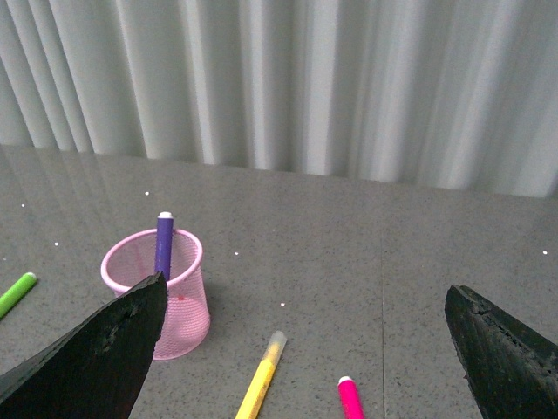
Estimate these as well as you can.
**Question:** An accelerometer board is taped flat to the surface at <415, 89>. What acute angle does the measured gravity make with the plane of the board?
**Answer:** 3°

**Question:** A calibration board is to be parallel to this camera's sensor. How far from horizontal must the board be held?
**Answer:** 59°

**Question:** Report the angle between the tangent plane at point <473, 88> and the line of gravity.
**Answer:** 3°

